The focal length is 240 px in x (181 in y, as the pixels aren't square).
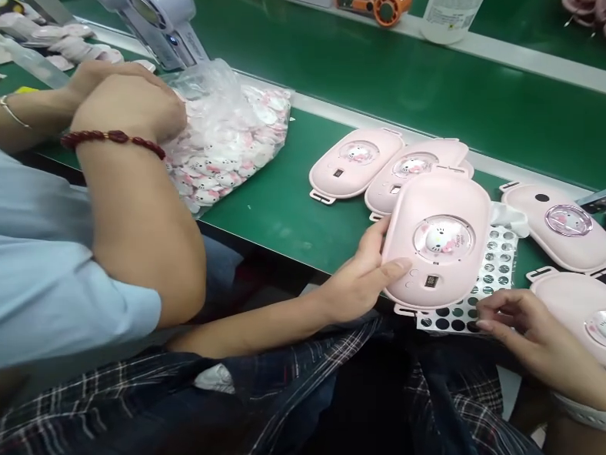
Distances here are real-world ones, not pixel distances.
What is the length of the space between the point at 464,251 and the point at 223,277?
18.46 inches

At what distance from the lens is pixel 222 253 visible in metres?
0.505

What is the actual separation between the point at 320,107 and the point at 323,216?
0.266 m

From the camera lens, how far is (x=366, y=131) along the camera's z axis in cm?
38.1

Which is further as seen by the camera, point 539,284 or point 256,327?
point 539,284

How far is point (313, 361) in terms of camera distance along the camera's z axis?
0.636ft

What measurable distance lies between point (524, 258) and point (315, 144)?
38.3 cm

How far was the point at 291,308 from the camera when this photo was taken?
0.223m

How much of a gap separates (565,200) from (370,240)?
0.320 metres

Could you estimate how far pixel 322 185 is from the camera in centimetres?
34.4

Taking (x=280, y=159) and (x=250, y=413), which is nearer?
(x=250, y=413)

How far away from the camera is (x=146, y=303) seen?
211 mm

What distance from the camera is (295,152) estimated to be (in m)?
0.401

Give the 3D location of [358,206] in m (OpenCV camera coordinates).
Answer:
(0.082, -0.041, 0.347)

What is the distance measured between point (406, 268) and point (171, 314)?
221 mm

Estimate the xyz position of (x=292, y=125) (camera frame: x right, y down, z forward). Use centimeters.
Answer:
(-1.3, -22.3, 42.6)

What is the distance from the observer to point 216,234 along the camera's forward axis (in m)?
0.499

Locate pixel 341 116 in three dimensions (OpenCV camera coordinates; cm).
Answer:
(6.7, -24.5, 41.7)

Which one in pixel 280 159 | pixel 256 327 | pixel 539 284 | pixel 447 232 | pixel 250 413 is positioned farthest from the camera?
pixel 280 159

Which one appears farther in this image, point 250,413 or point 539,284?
point 539,284

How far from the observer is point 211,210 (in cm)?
37.8

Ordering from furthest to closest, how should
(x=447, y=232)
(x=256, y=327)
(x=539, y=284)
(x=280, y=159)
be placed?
(x=280, y=159), (x=539, y=284), (x=256, y=327), (x=447, y=232)

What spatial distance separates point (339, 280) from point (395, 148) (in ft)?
0.915
